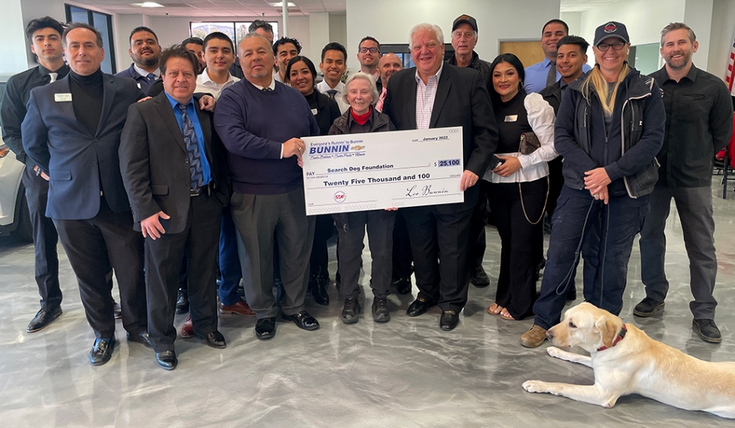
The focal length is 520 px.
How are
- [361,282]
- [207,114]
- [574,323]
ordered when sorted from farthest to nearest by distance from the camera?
1. [361,282]
2. [207,114]
3. [574,323]

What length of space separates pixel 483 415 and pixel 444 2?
11.0 metres

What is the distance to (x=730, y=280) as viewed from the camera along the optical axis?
13.4 feet

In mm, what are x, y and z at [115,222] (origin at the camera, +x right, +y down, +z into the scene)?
(-1384, 46, 2863)

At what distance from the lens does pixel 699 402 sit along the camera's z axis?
2.34m

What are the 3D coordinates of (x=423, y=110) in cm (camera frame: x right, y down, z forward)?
(34, -63, 318)

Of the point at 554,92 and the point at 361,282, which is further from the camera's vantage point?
the point at 361,282

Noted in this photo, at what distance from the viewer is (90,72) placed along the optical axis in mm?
2762

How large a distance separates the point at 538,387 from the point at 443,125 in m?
1.55

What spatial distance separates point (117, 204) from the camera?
9.18ft

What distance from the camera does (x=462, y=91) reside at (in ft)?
10.2

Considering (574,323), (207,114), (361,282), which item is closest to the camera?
(574,323)

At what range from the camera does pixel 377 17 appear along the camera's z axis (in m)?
11.9

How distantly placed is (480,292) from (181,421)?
7.70 feet

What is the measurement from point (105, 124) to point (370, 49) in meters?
2.40

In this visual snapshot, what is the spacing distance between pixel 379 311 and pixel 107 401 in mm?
1637

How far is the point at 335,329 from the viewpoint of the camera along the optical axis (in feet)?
10.9

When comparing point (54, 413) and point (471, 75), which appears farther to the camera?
point (471, 75)

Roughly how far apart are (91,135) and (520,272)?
2606 mm

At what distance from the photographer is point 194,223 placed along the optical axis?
9.47 feet

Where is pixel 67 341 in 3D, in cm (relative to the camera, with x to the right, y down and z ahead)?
(-185, 79, 321)

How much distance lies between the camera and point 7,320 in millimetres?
3520
